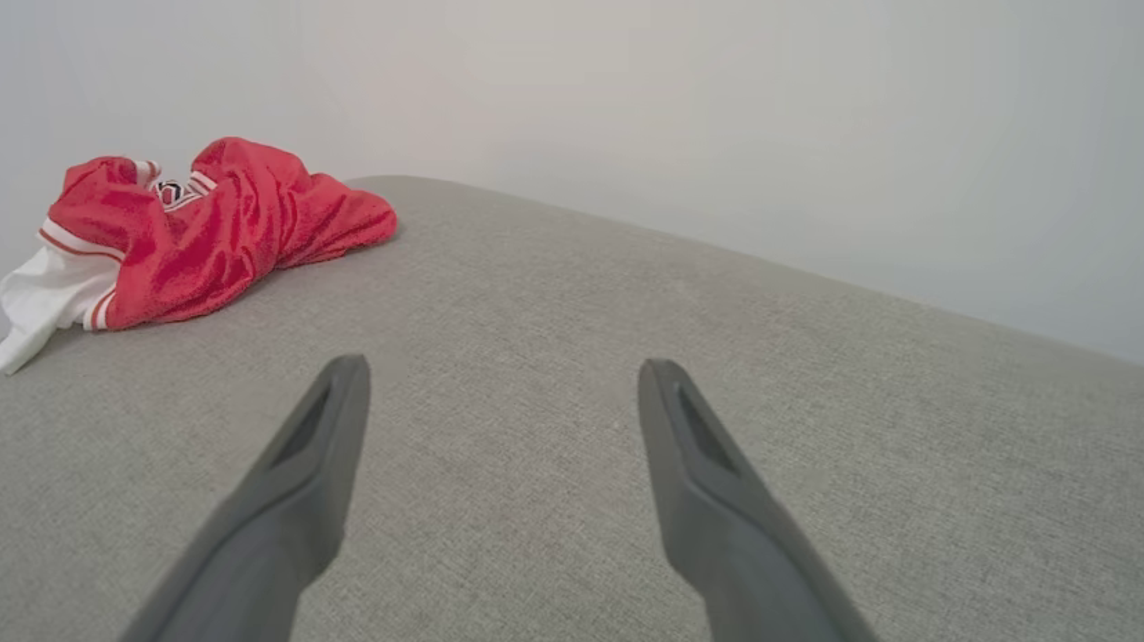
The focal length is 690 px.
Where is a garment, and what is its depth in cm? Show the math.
Location: (160, 243)
Edge pixels: (3, 281), (336, 180)
Size in the image = √((336 - 3)² + (281 - 180)²) = 348 px
Actual size ≈ 22.2 cm
Distance from the camera = focal length · actual size / size in the image = 690 · 22.2 / 348 = 44.0 cm
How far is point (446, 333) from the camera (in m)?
0.373
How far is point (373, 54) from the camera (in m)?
0.790
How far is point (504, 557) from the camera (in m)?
0.248
